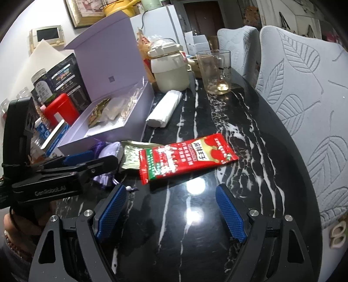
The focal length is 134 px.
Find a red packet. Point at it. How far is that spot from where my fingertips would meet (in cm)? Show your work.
Where the fingertips would meet: pixel (172, 184), depth ≈ 12.9 cm
Red packet: pixel (185, 158), depth ≈ 17.8 cm
Ahead = object depth − fingertip depth = 17.8 − 12.9 = 4.9 cm
Right of the fingertips ≈ 1.7 cm
Down from the fingertips ≈ -2.2 cm
Distance = √(ahead² + right² + down²) = √(4.9² + 1.7² + (-2.2)²) = 5.6 cm
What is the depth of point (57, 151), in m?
0.249
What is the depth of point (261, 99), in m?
0.256
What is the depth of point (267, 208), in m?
0.114
